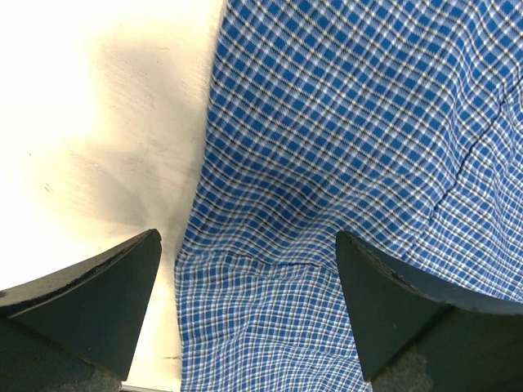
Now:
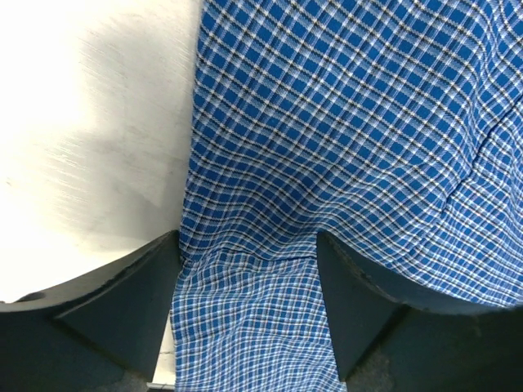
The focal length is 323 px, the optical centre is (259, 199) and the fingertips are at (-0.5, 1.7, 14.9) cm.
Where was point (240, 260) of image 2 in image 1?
[244, 263]
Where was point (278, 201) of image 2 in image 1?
[279, 208]
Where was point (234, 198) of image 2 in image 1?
[238, 207]
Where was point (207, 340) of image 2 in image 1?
[213, 343]
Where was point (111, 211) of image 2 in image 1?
[131, 216]
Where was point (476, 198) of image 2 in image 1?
[461, 208]
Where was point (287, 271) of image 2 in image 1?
[288, 277]
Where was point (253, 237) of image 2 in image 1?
[256, 243]
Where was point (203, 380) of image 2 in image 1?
[208, 385]
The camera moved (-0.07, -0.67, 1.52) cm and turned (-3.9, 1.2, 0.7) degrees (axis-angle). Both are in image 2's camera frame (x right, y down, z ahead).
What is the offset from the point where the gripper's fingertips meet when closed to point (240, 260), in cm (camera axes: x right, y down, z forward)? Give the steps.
In image 1: (244, 263)
Lens distortion: small
Corrected for the turn = (244, 263) rotated by (3.9, -1.2, -0.7) degrees = (238, 241)
Shift in y = 241 − 260 = -19 px
Pixels from centre = 241 − 199 = 42 px
Depth = (focal length × move down − pixels from centre × move ahead) ÷ shift = (323 × (-0.67) − 42 × 1.52) ÷ (-19) = (-216.41 − 63.84) ÷ (-19) = -280.25 ÷ (-19) = 14.8 cm
Right of the camera = (x − centre x) × depth ÷ focal length = (240 − 259) × 14.8 ÷ 323 = -0.9 cm
Down from the camera = (y − centre y) × depth ÷ focal length = (260 − 199) × 14.8 ÷ 323 = 2.8 cm
Offset = (right, down, depth) − fingertips = (-0.9, 2.8, 14.8) − (-0.5, 1.7, 14.9) = (-0.4, 1.1, -0.1) cm
Is that point where the fingertips would close? yes
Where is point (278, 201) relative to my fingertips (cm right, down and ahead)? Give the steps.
In image 1: (279, 208)
Lens distortion: small
Corrected for the turn = (279, 208) rotated by (3.9, -1.2, -0.7) degrees = (272, 186)
Shift in y = 186 − 201 = -15 px
Pixels from centre = 186 − 199 = -13 px
Depth = (focal length × move down − pixels from centre × move ahead) ÷ shift = (323 × (-0.67) − (-13) × 1.52) ÷ (-15) = (-216.41 − (-19.76)) ÷ (-15) = -196.65 ÷ (-15) = 13.1 cm
Right of the camera = (x − centre x) × depth ÷ focal length = (278 − 259) × 13.1 ÷ 323 = 0.8 cm
Down from the camera = (y − centre y) × depth ÷ focal length = (201 − 199) × 13.1 ÷ 323 = 0.1 cm
Offset = (right, down, depth) − fingertips = (0.8, 0.1, 13.1) − (-0.5, 1.7, 14.9) = (1.3, -1.6, -1.8) cm
Is that point where the fingertips would close? no
